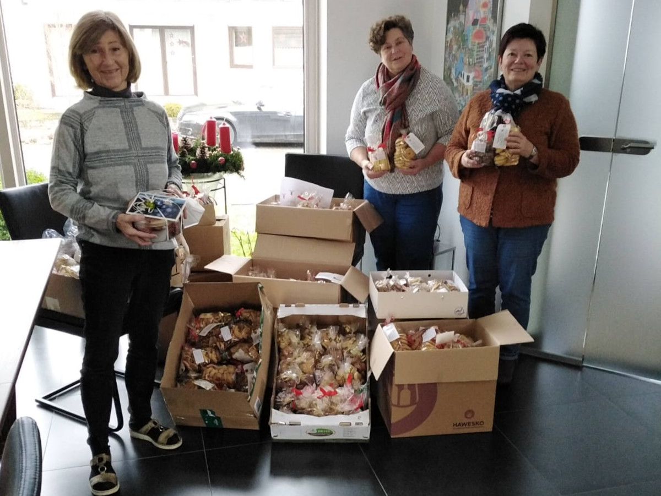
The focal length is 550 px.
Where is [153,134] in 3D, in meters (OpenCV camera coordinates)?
(-0.53, -0.34, 1.65)

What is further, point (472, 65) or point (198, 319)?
point (472, 65)

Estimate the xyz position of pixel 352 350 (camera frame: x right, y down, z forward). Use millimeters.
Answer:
(89, 409, 2209)

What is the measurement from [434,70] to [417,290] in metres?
1.52

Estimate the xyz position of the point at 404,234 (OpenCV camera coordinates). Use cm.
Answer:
(34, -6, 252)

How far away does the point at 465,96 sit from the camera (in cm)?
283

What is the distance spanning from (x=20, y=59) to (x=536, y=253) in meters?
2.87

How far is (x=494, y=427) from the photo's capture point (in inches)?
83.1

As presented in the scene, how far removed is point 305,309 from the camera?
2.29m

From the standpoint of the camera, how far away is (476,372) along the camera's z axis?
197 centimetres

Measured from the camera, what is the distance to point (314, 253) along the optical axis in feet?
8.23

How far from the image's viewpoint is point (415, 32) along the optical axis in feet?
10.3

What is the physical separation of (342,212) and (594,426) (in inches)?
51.6

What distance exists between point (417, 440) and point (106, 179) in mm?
1397

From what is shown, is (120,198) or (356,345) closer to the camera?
(120,198)

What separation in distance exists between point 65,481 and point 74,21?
7.81 ft

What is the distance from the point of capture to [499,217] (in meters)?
2.14

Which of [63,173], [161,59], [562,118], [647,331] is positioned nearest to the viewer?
[63,173]

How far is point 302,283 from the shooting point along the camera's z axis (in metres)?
2.32

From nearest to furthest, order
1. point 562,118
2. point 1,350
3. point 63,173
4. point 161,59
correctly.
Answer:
point 1,350 → point 63,173 → point 562,118 → point 161,59

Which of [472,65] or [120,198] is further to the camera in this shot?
[472,65]

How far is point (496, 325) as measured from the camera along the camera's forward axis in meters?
2.11

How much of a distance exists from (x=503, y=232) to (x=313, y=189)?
0.89 meters
